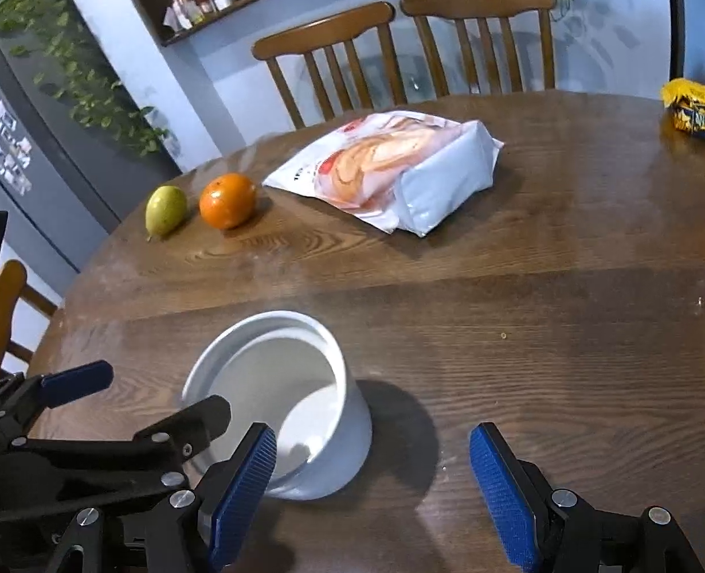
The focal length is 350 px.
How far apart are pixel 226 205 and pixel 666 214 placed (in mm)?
393

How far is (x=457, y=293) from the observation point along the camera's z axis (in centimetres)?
21.3

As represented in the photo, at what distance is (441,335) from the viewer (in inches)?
7.81

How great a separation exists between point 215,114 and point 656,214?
143.8 centimetres

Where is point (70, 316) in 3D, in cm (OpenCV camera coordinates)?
(-44.6, 2.7, 42.7)

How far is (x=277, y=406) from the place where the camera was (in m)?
0.186

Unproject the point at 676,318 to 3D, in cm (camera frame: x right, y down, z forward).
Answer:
(19.5, 1.0, 14.8)

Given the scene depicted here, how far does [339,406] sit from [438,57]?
103.7 centimetres

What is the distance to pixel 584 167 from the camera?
25.6 centimetres

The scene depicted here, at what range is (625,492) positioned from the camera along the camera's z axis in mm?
107

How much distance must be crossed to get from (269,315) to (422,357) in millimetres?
88

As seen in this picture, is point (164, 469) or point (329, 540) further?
point (329, 540)

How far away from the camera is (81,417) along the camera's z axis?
26.7 centimetres

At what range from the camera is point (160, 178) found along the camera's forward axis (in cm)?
128.1

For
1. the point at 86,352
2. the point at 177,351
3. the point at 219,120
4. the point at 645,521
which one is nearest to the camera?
the point at 645,521

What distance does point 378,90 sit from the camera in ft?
3.542

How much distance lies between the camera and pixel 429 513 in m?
0.137

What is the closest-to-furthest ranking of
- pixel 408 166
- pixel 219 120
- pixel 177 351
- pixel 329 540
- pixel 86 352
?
pixel 329 540 → pixel 408 166 → pixel 177 351 → pixel 86 352 → pixel 219 120

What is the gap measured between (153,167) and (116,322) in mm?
1169

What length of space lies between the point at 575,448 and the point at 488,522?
5.6cm

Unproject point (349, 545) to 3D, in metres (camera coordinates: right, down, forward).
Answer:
(-0.003, 0.123, 0.137)

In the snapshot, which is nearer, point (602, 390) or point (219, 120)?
point (602, 390)

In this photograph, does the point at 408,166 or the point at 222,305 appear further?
the point at 222,305
